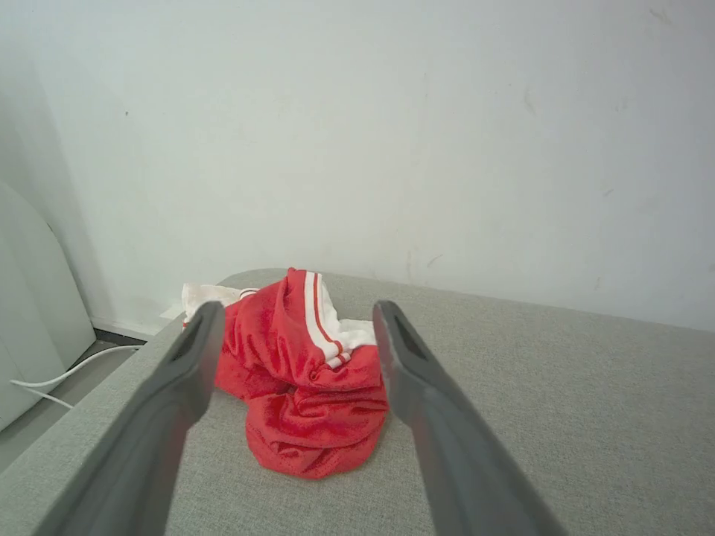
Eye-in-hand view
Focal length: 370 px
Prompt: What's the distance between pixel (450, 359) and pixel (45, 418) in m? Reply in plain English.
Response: The direct distance between pixel (450, 359) and pixel (45, 418) works out to 0.862 m.

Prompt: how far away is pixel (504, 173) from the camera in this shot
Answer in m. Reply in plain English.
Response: Relative to the camera, pixel (504, 173) sits at a depth of 0.514 m.

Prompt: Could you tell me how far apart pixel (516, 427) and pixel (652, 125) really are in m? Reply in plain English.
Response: The straight-line distance between pixel (516, 427) and pixel (652, 125) is 0.396 m.

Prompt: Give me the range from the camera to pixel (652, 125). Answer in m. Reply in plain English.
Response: The depth of pixel (652, 125) is 0.449 m.

